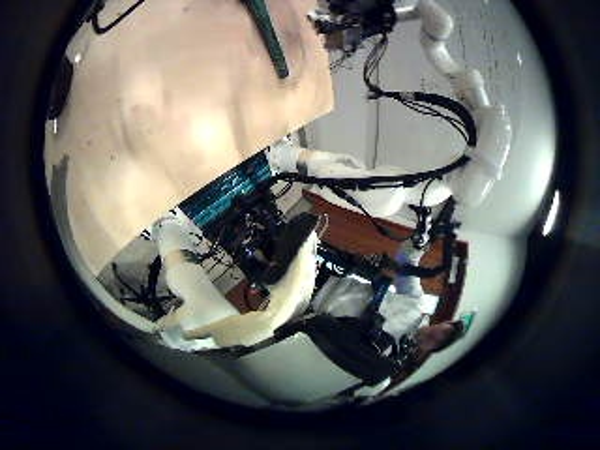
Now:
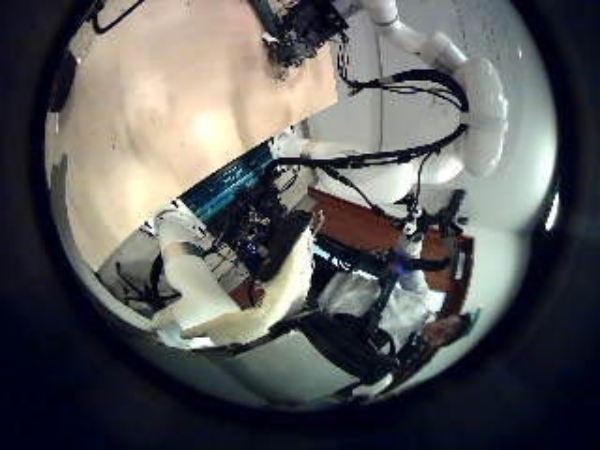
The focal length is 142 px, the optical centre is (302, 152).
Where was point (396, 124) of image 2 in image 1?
[392, 130]
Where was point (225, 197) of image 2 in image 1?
[222, 204]
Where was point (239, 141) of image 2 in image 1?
[236, 150]
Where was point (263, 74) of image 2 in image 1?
[260, 80]
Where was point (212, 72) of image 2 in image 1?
[210, 78]
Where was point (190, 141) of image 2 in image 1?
[187, 149]
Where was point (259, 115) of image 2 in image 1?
[257, 122]
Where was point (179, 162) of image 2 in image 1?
[176, 170]
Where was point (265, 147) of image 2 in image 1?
[261, 155]
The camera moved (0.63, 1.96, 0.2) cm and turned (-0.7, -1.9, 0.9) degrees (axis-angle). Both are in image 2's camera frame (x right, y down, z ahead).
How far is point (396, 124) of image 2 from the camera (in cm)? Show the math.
Same point in image 1: (392, 130)
Lens distortion: too large to triangulate
Depth by eye ~ 96.6 cm
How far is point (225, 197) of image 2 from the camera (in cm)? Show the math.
Same point in image 1: (222, 204)
Lens distortion: too large to triangulate
Depth by eye ~ 40.9 cm
